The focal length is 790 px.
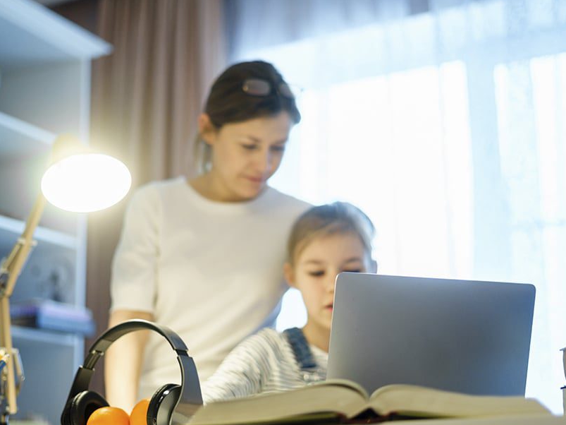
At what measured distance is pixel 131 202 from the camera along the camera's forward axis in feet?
6.26

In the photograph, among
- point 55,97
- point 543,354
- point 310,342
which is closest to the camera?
point 310,342

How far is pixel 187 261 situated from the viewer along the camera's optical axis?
1.84m

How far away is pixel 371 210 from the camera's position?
8.74 feet

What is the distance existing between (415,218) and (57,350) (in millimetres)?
1295

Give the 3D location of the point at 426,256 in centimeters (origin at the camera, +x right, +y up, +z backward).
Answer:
(46, -14, -256)

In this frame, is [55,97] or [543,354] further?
[55,97]

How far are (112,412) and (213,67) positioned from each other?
2.15 meters

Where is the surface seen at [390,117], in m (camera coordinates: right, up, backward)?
(0.36, 0.32, -2.67)

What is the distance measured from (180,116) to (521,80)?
3.99 ft

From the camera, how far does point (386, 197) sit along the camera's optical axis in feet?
8.71

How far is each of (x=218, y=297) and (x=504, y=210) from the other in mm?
1078

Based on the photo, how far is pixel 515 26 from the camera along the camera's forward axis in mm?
2552

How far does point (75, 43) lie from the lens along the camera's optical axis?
2.85m

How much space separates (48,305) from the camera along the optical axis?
2.51 metres

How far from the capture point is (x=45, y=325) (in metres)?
2.49

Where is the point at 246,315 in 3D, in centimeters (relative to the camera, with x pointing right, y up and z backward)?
(-8, -24, -181)

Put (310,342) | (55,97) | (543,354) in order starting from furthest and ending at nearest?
(55,97) > (543,354) > (310,342)

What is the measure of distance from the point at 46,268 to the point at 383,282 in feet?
6.96

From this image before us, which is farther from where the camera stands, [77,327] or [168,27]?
[168,27]

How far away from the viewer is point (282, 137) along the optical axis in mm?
1817

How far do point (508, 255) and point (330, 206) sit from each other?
35.7 inches

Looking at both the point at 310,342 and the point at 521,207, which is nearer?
the point at 310,342
